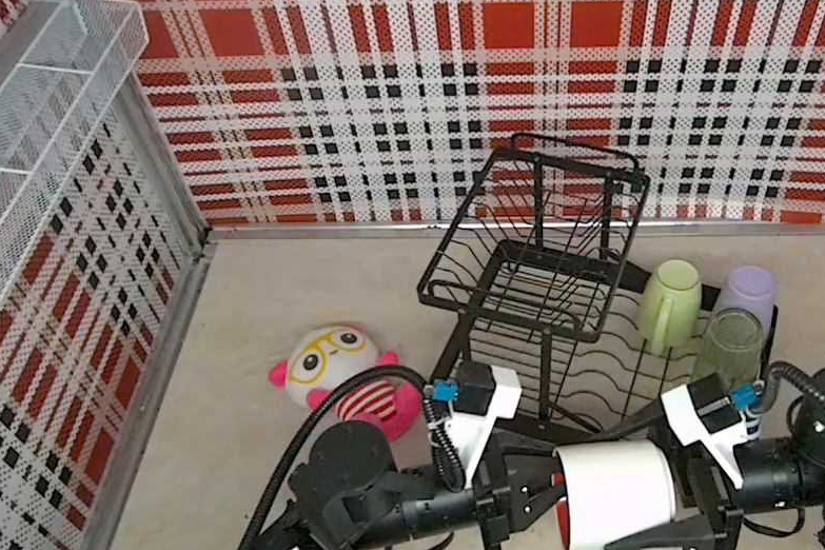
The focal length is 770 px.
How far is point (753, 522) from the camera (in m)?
0.657
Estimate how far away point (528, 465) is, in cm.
60.4
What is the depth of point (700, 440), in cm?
54.9
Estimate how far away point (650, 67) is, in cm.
107.2
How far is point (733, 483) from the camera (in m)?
0.574
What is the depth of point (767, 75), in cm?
107.9
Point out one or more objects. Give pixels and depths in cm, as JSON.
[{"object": "lavender plastic cup", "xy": [751, 286], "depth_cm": 96.2}]
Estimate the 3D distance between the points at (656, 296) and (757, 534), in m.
0.398
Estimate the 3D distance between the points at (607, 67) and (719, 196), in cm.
31.9
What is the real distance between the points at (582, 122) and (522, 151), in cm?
17.4
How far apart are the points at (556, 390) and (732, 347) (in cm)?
23.8
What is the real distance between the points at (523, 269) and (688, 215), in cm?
30.6
